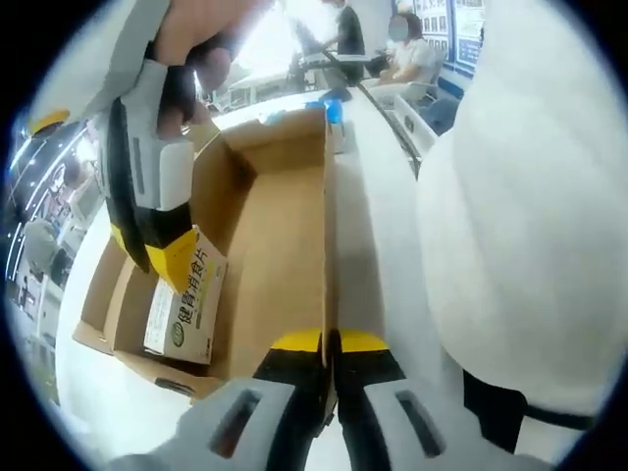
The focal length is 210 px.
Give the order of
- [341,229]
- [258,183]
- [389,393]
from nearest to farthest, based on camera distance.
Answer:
[389,393] < [341,229] < [258,183]

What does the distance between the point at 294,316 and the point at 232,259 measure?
0.097m

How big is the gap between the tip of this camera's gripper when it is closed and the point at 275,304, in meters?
0.065

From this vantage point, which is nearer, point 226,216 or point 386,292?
point 386,292

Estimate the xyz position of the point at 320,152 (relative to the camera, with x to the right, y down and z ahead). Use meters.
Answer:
(-0.005, -0.116, 0.265)

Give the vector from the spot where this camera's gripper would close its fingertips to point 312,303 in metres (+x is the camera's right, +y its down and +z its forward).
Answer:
(-0.007, 0.006, 0.047)

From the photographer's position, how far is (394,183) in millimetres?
249

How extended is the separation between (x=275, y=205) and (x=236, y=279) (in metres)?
0.102

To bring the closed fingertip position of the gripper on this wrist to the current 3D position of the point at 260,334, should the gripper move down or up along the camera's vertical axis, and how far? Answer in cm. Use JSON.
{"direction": "down", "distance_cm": 3.2}

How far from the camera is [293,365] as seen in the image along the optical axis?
0.070 meters

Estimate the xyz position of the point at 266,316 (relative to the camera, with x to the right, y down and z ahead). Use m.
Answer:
(-0.051, 0.069, 0.169)

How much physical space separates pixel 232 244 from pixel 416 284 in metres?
0.199

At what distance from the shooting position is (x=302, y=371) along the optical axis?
0.066 meters

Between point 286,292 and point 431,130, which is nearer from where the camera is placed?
point 286,292

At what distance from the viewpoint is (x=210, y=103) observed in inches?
82.96

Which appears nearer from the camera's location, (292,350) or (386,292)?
(292,350)

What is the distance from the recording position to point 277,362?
0.237 feet

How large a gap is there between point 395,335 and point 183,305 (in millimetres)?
172

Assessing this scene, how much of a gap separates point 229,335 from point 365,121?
16.74 inches

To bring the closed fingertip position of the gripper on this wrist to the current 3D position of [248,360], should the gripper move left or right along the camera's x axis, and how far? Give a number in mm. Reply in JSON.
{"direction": "left", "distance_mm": 61}

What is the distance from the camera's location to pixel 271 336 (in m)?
0.158

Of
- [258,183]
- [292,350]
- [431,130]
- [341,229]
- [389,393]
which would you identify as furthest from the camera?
[431,130]

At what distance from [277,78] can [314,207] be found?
7.260ft

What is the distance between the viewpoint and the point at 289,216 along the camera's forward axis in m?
0.234

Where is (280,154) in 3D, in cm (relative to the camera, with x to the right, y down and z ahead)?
(-6.1, -11.6, 26.8)

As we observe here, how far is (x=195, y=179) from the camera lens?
0.191m

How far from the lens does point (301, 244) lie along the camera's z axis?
8.21 inches
